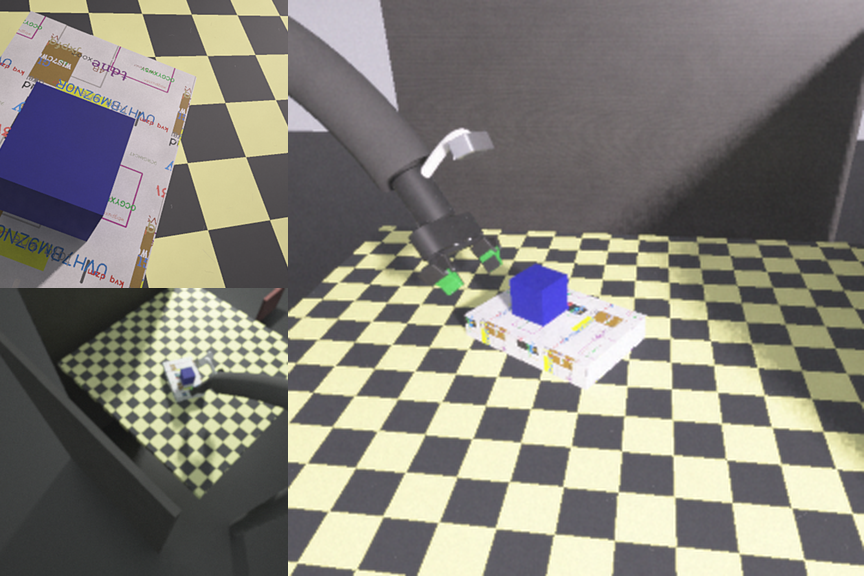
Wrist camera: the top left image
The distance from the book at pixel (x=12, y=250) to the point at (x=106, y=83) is 126 millimeters.
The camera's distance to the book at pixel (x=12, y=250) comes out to 180 millimeters.
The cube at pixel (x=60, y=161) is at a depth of 154 millimeters.
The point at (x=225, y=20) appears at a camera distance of 360 millimeters.
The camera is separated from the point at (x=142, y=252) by 199 millimeters.
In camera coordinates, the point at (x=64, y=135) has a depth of 161 millimeters.
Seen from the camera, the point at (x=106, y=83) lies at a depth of 246 millimeters.
